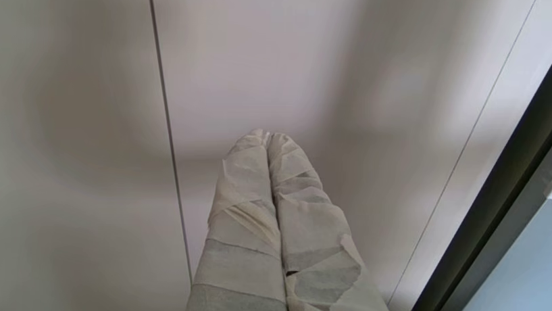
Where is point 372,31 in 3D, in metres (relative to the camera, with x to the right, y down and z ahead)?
(0.115, -0.152, 0.569)

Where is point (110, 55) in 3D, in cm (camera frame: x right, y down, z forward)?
(-20.4, -12.3, 53.4)

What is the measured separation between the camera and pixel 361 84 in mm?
622

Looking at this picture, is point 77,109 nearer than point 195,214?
Yes

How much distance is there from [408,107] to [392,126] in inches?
1.47

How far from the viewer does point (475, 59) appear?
0.624 meters

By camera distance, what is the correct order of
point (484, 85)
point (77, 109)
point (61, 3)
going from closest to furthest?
point (61, 3) < point (77, 109) < point (484, 85)

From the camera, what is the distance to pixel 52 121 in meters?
0.586

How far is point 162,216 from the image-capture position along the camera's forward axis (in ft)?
2.470

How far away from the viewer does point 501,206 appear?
818 millimetres

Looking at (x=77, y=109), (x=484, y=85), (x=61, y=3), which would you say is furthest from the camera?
(x=484, y=85)

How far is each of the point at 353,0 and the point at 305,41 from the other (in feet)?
0.233

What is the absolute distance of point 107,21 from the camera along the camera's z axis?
0.505 m

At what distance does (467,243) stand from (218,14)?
2.247 feet

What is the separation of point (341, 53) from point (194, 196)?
1.072 feet

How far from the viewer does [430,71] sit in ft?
2.051

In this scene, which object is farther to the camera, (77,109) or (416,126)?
(416,126)

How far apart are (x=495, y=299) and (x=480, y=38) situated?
1.902 ft

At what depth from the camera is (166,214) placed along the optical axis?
751mm

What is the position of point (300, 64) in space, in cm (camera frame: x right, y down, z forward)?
(2.8, -11.7, 58.4)

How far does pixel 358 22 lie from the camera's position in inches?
21.91

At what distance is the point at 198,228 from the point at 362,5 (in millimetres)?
441

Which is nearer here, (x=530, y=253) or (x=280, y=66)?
(x=280, y=66)
